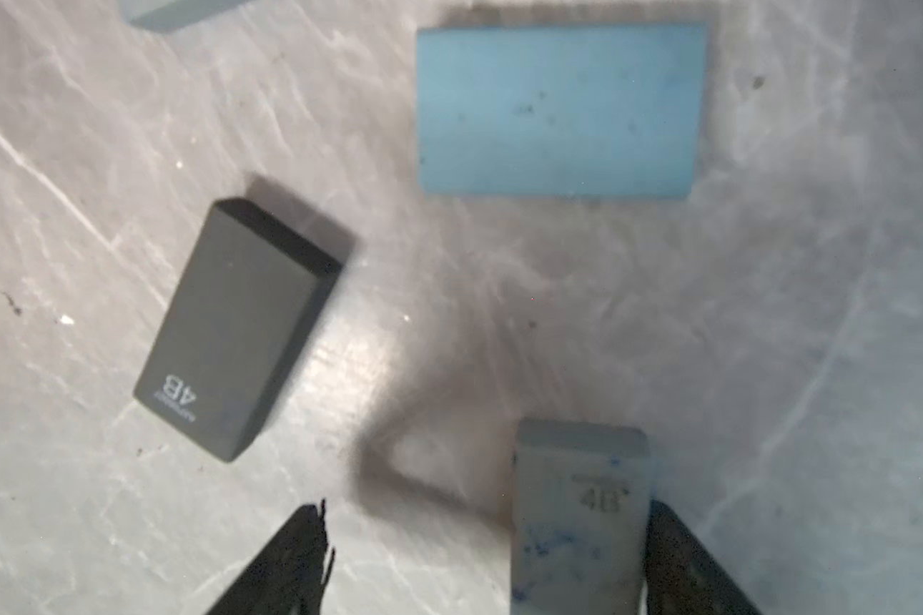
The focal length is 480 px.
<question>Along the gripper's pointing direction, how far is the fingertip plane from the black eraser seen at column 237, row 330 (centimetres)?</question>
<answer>1.3 centimetres</answer>
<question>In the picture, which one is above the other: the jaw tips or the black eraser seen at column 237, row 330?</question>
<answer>the black eraser seen at column 237, row 330</answer>
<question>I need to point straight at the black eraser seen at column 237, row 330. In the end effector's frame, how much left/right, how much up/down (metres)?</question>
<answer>0.047 metres to the left; 0.035 metres up</answer>
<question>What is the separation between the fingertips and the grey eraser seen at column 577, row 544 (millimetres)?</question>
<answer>18 millimetres</answer>
